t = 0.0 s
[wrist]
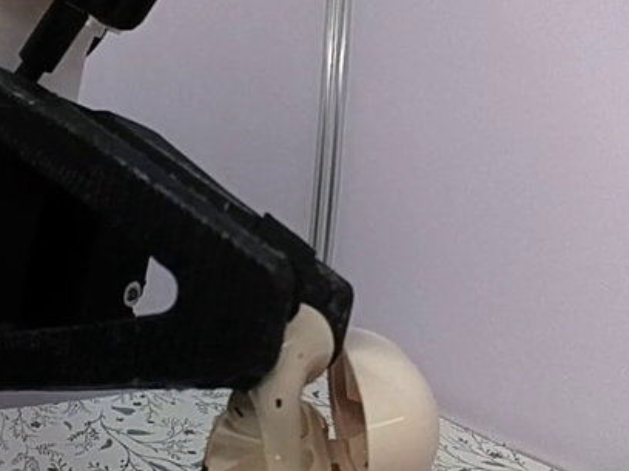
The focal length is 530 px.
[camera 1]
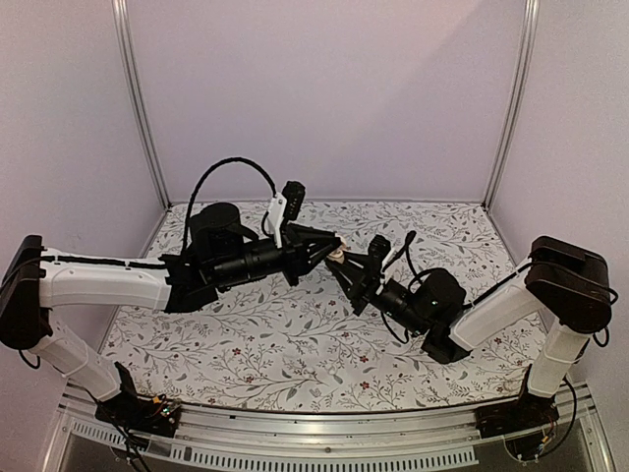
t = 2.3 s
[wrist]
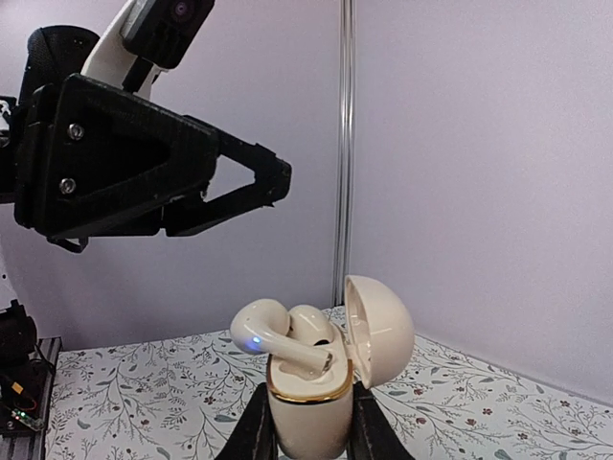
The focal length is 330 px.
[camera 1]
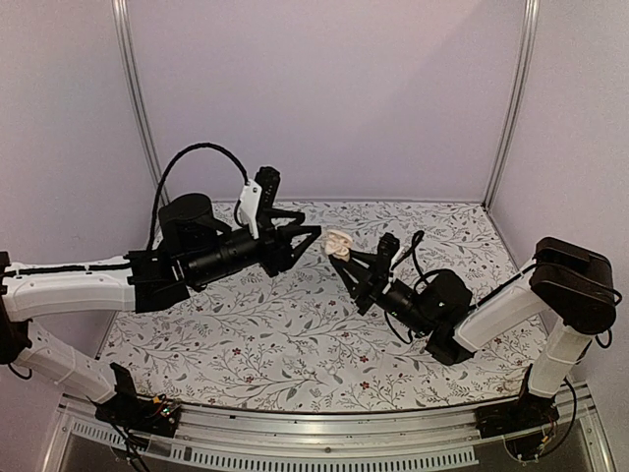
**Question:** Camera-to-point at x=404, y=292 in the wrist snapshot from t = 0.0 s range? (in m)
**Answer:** It's roughly 0.767 m from the lens.

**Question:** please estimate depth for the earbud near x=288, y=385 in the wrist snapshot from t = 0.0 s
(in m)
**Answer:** It's 0.069 m away.

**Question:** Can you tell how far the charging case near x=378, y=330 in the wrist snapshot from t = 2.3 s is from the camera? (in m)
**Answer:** It's 0.067 m away.

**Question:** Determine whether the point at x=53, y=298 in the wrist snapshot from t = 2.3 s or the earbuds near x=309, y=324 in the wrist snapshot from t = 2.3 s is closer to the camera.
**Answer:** the earbuds near x=309, y=324 in the wrist snapshot from t = 2.3 s

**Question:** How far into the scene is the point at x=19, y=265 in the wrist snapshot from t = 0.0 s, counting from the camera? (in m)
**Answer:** Close to 0.089 m.

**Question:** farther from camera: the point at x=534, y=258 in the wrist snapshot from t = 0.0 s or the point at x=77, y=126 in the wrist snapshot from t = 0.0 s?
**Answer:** The point at x=534, y=258 in the wrist snapshot from t = 0.0 s lies farther out.

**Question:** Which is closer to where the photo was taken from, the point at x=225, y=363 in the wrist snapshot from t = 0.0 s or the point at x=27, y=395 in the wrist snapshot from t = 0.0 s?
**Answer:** Looks like the point at x=225, y=363 in the wrist snapshot from t = 0.0 s.

